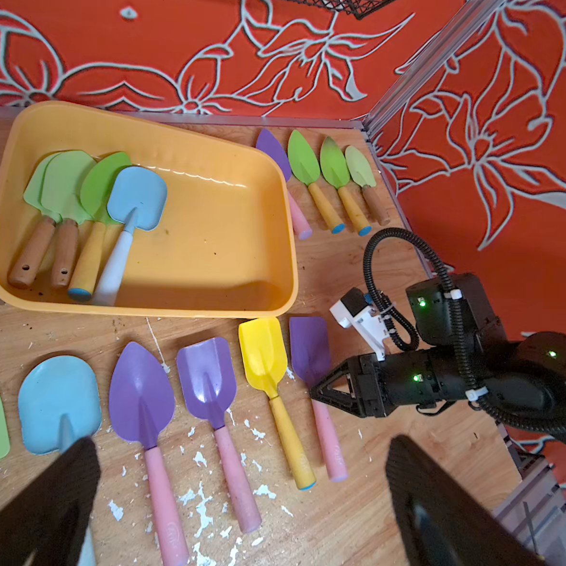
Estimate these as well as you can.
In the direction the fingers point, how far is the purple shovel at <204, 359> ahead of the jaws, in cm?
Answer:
25.4 centimeters
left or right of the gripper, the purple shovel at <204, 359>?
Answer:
Left
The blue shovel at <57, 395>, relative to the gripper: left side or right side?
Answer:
Left
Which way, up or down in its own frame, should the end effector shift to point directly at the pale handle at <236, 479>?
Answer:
Down
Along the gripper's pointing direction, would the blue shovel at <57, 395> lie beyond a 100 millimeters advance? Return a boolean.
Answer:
True
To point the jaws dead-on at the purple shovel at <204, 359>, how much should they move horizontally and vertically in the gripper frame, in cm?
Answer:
4.5 centimeters to the left / 19.2 centimeters down
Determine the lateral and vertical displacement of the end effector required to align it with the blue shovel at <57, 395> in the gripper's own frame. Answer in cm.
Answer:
19.3 centimeters to the left / 17.8 centimeters down
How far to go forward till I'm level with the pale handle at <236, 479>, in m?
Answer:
0.166 meters
